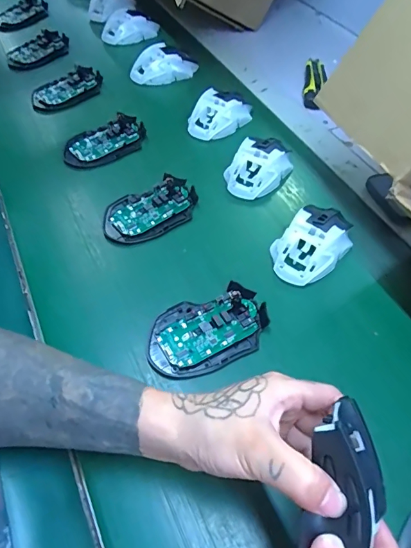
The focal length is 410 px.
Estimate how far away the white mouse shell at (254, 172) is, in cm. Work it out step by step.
Endpoints: (225, 169), (292, 169)
Real size ≈ 8.6 cm
Size in pixels = 292 - 225 = 67 px
Distance from the camera = focal length · real size / size in pixels = 410 · 8.6 / 67 = 52.6 cm
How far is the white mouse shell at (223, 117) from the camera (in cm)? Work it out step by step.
Endpoints: (188, 118), (252, 118)
Real size ≈ 9.2 cm
Size in pixels = 252 - 188 = 64 px
Distance from the camera = focal length · real size / size in pixels = 410 · 9.2 / 64 = 58.9 cm
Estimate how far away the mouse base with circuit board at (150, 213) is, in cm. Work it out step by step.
Endpoints: (104, 237), (194, 187)
Real size ≈ 12.0 cm
Size in pixels = √((194 - 104)² + (237 - 187)²) = 103 px
Distance from the camera = focal length · real size / size in pixels = 410 · 12.0 / 103 = 47.8 cm
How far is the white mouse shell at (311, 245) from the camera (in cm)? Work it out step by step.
Endpoints: (339, 211), (282, 280)
Real size ≈ 9.8 cm
Size in pixels = √((339 - 282)² + (280 - 211)²) = 89 px
Distance from the camera = focal length · real size / size in pixels = 410 · 9.8 / 89 = 45.1 cm
